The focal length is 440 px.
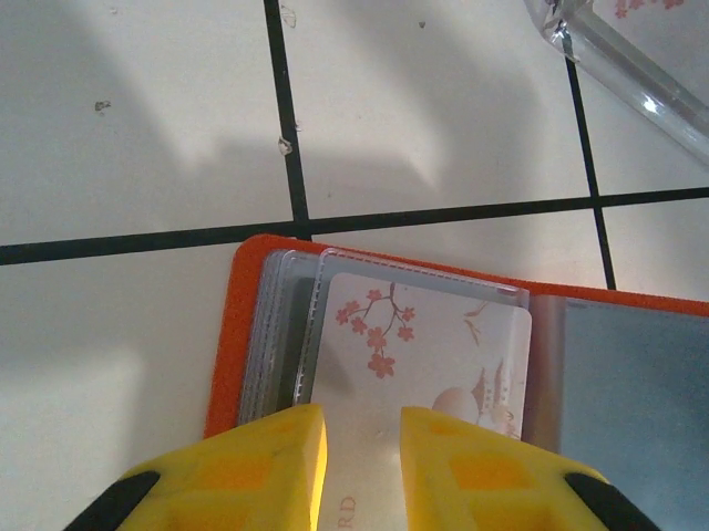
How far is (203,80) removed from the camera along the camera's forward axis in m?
0.105

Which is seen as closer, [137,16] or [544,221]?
[137,16]

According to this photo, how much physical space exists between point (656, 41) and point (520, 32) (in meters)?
0.047

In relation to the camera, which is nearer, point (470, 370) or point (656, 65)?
point (470, 370)

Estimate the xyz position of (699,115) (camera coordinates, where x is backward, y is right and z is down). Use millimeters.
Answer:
(-154, 123, -54)

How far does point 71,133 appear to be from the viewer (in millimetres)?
94

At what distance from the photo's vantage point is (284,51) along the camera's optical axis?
112 mm

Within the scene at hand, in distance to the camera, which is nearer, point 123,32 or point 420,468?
point 420,468

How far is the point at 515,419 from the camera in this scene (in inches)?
4.35

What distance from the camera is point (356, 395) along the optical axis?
99mm

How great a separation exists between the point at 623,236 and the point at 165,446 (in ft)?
0.491

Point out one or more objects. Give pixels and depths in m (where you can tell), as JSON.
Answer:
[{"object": "card holder", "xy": [226, 354], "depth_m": 0.098}, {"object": "clear box", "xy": [619, 54]}]

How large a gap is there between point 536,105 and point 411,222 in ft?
0.202

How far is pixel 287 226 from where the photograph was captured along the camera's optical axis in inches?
4.25

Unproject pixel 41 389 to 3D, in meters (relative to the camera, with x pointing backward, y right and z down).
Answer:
(-0.087, -0.063, 0.025)

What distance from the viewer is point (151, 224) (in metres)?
0.097

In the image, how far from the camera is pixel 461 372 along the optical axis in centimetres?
10.7

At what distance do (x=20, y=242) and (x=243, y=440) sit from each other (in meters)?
0.062
